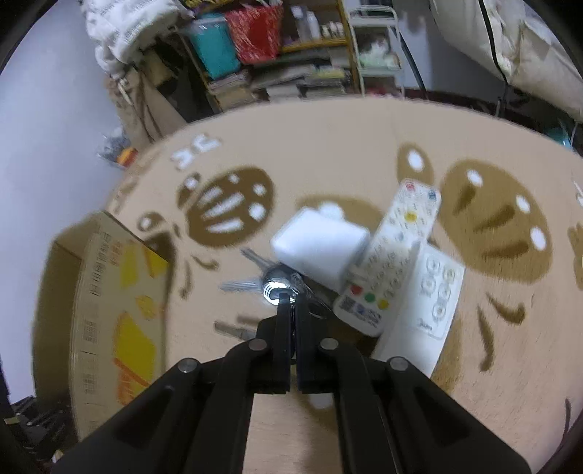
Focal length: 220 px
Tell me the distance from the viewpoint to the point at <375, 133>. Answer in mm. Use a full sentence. The point at <375, 133> lies at roughly 252 mm from the camera.
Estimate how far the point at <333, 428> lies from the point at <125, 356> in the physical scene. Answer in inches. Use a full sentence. From the point at <125, 356> to the point at <333, 428> it is 7 in.
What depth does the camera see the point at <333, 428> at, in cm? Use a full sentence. The distance between the lens and the point at <333, 428> is 12 cm.
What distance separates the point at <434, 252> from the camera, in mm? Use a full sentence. The z-distance from the camera to the point at <434, 252> is 144 mm.
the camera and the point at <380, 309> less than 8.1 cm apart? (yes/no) No.
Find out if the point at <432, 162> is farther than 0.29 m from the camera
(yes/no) No.
